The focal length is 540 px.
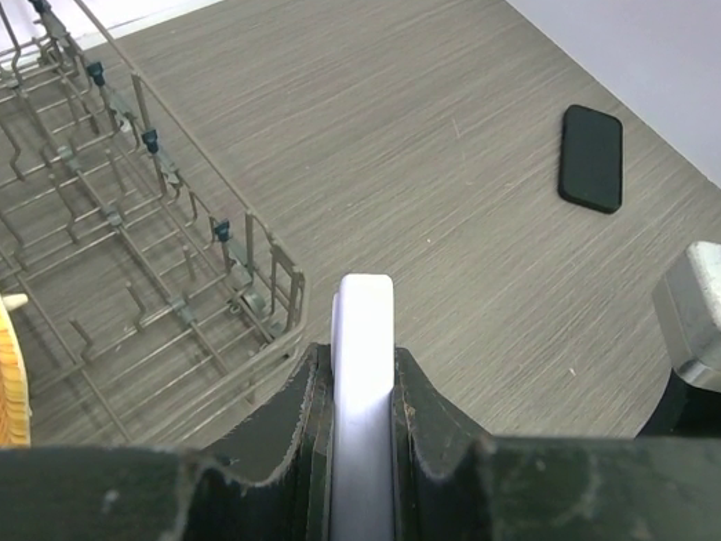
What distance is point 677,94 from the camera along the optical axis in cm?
68.9

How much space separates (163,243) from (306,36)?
0.335 meters

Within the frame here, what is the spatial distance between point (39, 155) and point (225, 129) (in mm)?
182

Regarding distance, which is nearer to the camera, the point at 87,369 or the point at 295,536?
the point at 295,536

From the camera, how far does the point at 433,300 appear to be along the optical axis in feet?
1.752

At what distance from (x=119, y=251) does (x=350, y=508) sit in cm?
47.1

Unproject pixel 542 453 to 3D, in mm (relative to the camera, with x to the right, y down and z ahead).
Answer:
(12, 12, 34)

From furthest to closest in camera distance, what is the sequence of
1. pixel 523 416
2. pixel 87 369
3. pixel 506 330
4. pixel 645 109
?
pixel 645 109
pixel 506 330
pixel 523 416
pixel 87 369

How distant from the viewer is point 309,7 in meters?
0.709

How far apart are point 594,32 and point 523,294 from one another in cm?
42.3

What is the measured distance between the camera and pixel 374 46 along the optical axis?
693 millimetres

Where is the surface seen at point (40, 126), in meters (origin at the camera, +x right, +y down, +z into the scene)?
(-0.316, -0.142, 0.543)

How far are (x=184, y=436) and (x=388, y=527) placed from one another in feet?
1.275

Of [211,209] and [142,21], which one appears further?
[142,21]

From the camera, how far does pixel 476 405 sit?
48.9cm

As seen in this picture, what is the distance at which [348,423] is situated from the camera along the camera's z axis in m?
0.100

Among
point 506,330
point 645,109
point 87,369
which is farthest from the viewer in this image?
point 645,109

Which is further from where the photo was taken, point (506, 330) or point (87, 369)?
point (506, 330)

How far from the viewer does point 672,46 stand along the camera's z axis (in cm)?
66.8

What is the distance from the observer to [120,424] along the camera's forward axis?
16.96 inches

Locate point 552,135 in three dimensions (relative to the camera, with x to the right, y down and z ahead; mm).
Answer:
(237, -166, 668)

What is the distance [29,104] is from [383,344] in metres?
0.583

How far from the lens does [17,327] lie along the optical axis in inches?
18.00
